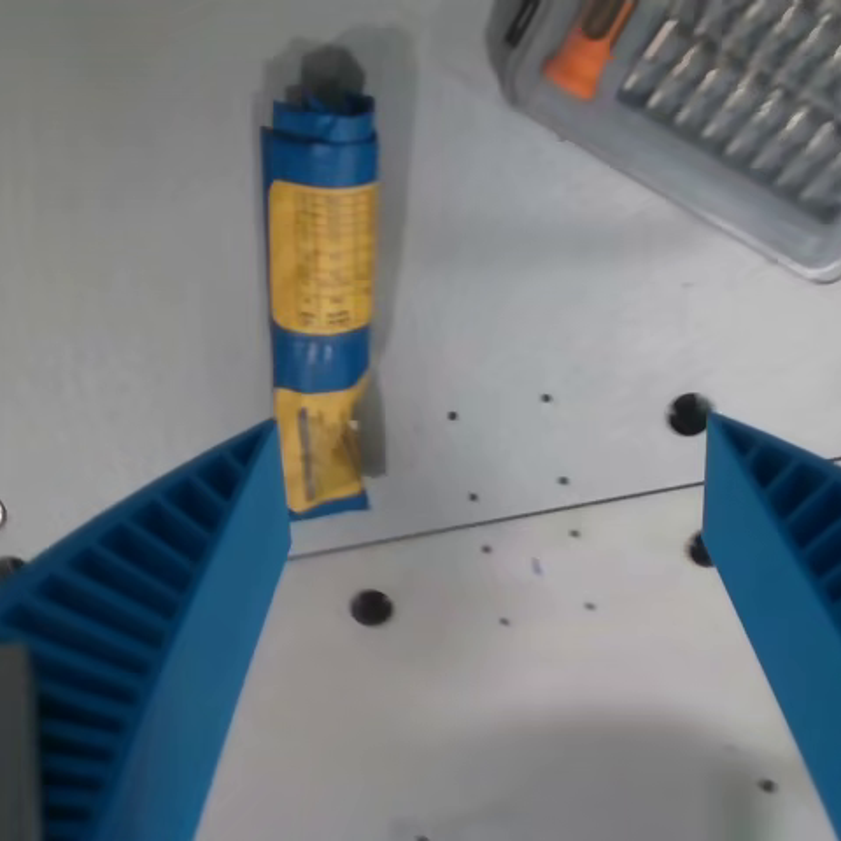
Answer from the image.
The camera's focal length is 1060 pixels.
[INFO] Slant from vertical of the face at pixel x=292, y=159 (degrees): 59
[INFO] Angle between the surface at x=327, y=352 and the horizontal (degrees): 11
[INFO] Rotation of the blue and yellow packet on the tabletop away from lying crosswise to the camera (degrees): 89
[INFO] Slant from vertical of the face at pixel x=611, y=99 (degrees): 80
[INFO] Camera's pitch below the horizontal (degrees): 63
